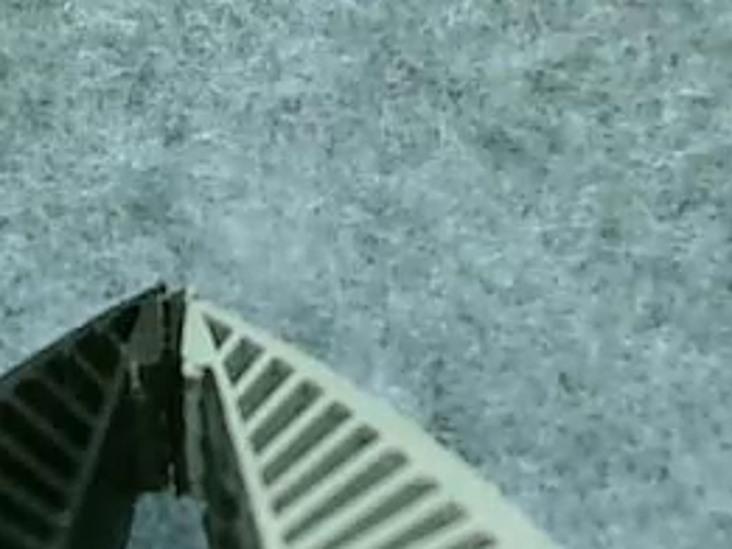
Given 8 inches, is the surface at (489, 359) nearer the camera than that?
yes
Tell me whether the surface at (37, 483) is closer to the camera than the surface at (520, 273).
yes
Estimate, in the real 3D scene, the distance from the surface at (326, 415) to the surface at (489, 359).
around 1.3 inches
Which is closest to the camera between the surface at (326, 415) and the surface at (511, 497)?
the surface at (326, 415)
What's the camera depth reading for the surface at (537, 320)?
around 5.4 inches
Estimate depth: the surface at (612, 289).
around 5.4 inches
